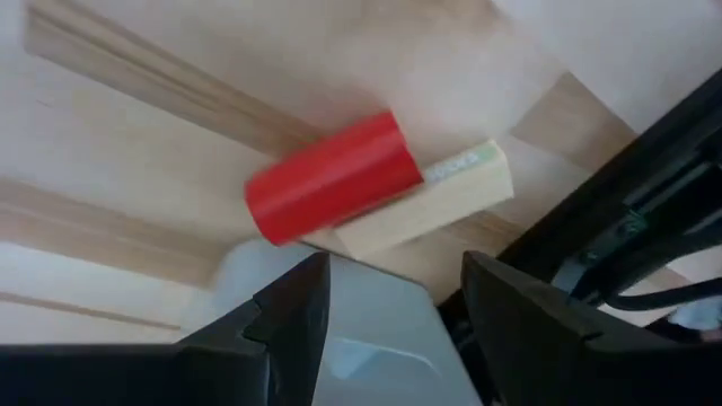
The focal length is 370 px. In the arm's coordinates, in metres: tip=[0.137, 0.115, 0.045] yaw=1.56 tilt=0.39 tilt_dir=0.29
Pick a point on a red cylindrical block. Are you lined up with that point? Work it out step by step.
Red cylindrical block: pixel (327, 178)
Spot straight below the gripper: (386, 197)
Gap right in the picture ≈ -0.021 m
Gap up in the picture ≈ 0.009 m
Picture right, in the arm's axes = (cos(yaw), sin(yaw)) = (cos(1.56), sin(1.56)) = (0.011, 1.000)
Picture up, in the arm's axes = (-sin(yaw), cos(yaw)) = (-1.000, 0.011)
Move = gap right · picture right + gap up · picture up = -0.021 · (0.011, 1.000) + 0.009 · (-1.000, 0.011) = (-0.009, -0.021) m
Goal = tip + move = (0.137, 0.115) + (-0.009, -0.021) = (0.128, 0.094) m
Length of the move = √((-0.009)² + (-0.021)²) = 0.023 m
Lined up (within 0.02 m)? 0.023 ≥ 0.02, so no
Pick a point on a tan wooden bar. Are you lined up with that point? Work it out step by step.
Tan wooden bar: pixel (434, 202)
Spot straight below the gripper: (386, 197)
Gap right in the picture ≈ 0.024 m
Gap up in the picture ≈ -0.018 m
Picture right, in the arm's axes = (cos(yaw), sin(yaw)) = (cos(1.56), sin(1.56)) = (0.011, 1.000)
Picture up, in the arm's axes = (-sin(yaw), cos(yaw)) = (-1.000, 0.011)
Move = gap right · picture right + gap up · picture up = 0.024 · (0.011, 1.000) + (-0.018) · (-1.000, 0.011) = (0.018, 0.024) m
Goal = tip + move = (0.137, 0.115) + (0.018, 0.024) = (0.155, 0.139) m
Length of the move = √(0.018² + 0.024²) = 0.030 m
Lined up (within 0.02 m)? 0.030 ≥ 0.02, so no
